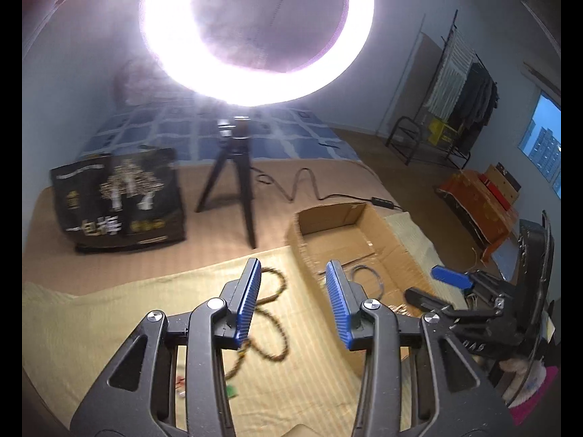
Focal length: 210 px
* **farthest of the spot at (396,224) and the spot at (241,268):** The spot at (396,224)
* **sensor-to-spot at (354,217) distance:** 395 mm
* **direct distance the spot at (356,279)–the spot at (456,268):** 1034 mm
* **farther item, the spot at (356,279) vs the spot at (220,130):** The spot at (356,279)
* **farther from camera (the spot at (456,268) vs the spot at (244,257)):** The spot at (456,268)
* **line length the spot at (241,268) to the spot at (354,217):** 233 mm
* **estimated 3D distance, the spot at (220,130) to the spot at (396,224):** 423 mm
